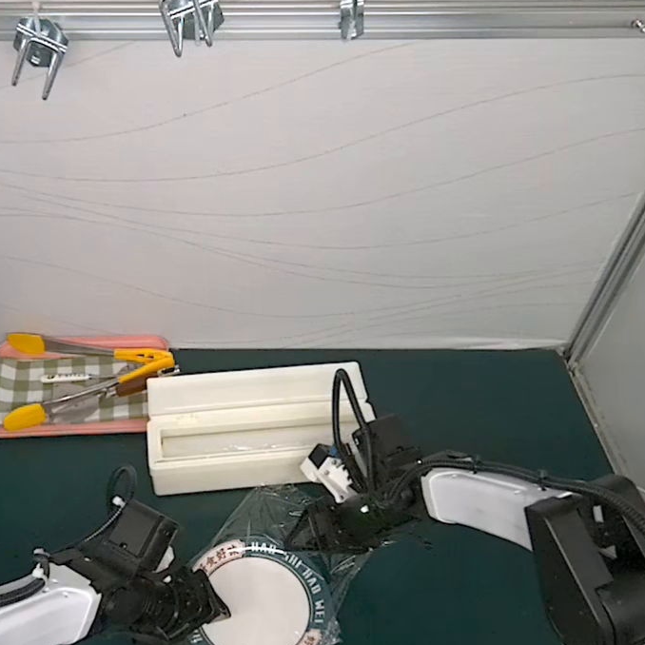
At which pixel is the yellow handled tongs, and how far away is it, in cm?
(132, 369), 116.7 cm
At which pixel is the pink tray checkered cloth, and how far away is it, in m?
(69, 388), 1.173 m
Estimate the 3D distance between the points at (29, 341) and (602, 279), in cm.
98.1
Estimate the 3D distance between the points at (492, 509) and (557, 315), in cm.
71.3
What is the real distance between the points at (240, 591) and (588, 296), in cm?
79.5
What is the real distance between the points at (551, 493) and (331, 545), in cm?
31.8
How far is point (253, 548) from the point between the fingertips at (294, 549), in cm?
5.7
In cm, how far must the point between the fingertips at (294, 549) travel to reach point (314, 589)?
6.1
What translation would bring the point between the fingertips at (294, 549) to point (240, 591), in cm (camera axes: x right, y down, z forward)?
-7.6, 4.7, -4.3
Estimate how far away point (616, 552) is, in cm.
58.2
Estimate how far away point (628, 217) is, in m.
1.080
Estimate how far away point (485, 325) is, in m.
1.236
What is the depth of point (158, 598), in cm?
76.6
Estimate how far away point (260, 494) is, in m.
1.035
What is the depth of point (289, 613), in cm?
90.9
